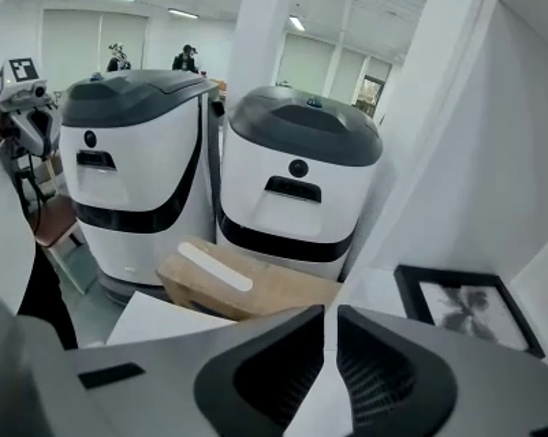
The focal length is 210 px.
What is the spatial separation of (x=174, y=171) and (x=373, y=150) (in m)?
0.65

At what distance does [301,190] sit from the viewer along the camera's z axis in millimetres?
574

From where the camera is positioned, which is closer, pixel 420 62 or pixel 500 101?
pixel 500 101

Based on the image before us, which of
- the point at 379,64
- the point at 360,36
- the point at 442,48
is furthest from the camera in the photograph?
the point at 379,64

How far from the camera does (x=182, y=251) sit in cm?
56.8

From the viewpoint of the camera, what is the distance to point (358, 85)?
4.58 metres

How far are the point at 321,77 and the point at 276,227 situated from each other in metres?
5.69

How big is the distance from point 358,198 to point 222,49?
601.0 cm

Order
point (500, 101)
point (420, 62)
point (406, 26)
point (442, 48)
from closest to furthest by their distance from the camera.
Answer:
point (500, 101), point (442, 48), point (420, 62), point (406, 26)

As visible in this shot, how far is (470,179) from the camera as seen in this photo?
4.03 inches

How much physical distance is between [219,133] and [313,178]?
2.321ft

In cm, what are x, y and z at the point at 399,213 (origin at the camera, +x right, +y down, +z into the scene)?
(9.3, -0.3, 13.5)

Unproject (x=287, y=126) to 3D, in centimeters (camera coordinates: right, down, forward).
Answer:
(2.7, -23.0, 49.3)

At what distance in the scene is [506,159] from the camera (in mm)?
84

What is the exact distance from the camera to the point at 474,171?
98 mm

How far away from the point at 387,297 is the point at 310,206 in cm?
45.7

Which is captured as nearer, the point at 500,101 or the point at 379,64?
the point at 500,101

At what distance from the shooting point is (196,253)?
569 millimetres

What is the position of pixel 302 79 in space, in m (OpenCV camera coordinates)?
(0.597, -3.746, 4.928)

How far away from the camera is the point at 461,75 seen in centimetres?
7.4

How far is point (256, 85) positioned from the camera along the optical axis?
1060 mm

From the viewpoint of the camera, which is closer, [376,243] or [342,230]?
[376,243]

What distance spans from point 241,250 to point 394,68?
598.6cm
